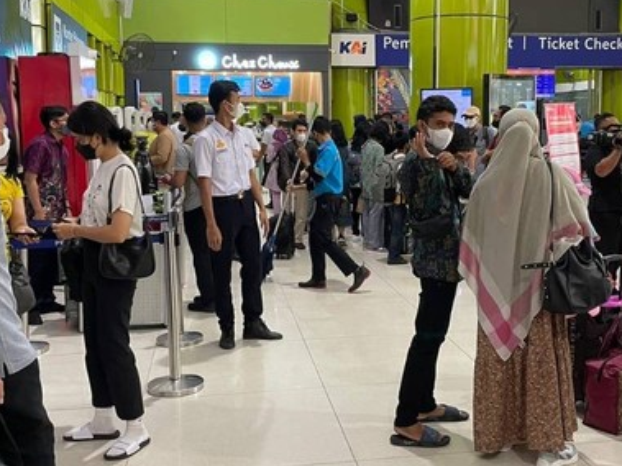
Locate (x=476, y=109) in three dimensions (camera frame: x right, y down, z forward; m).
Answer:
(1.91, -1.43, 10.04)

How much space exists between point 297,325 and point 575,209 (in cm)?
314

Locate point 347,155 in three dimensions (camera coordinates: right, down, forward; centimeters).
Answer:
(42, -90, 1013)

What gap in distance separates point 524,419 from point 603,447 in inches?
16.9

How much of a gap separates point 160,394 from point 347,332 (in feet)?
5.62

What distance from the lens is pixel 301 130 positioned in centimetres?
953

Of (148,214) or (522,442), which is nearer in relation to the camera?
(522,442)

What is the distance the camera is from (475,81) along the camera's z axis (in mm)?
10858

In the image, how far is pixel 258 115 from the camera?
62.2 feet

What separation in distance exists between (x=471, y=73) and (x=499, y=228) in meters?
7.74

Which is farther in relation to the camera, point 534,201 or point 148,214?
point 148,214

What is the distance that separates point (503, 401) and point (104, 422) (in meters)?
1.82

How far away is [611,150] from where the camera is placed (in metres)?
5.67

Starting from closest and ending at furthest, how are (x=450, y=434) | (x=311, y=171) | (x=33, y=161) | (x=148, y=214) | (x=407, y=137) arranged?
(x=450, y=434) < (x=148, y=214) < (x=33, y=161) < (x=311, y=171) < (x=407, y=137)

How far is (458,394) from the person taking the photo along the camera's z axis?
459 centimetres

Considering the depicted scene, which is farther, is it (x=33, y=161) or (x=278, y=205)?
(x=278, y=205)

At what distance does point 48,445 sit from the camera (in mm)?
2768

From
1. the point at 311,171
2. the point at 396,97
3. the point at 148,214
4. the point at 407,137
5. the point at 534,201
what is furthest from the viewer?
the point at 396,97

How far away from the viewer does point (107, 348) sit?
370cm

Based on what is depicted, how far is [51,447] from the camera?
2.80m

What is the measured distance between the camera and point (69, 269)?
13.0 feet

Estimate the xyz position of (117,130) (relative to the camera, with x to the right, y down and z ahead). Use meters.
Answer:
(-0.80, -0.43, 3.73)

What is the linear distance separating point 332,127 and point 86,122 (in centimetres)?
578
